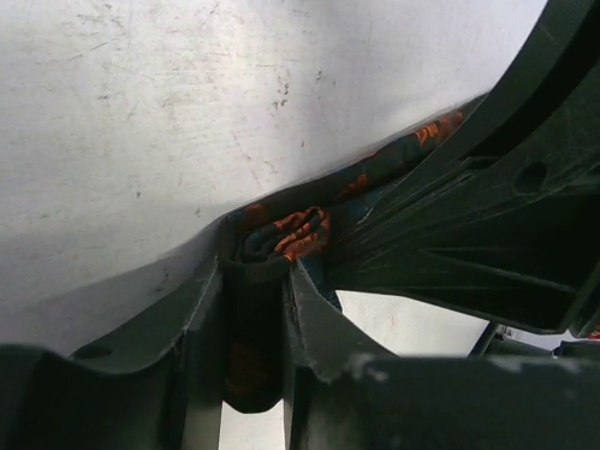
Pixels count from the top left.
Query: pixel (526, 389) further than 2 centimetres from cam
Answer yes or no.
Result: Yes.
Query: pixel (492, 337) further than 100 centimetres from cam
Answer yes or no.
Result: No.
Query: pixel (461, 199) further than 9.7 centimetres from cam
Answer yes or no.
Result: Yes.
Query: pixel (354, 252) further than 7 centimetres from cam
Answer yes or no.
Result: Yes.
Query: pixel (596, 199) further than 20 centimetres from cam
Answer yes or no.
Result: No.
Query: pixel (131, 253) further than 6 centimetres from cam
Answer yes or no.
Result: Yes.
